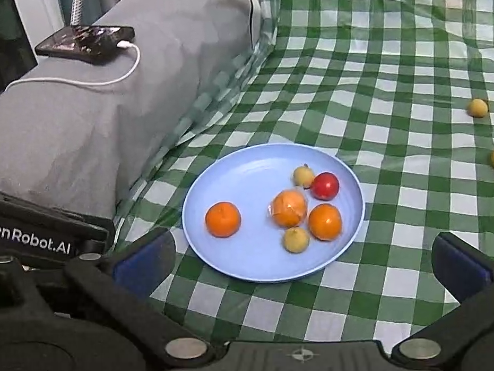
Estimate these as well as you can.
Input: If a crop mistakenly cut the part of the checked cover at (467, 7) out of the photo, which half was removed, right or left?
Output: right
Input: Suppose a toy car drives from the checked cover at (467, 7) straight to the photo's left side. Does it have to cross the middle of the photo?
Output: yes
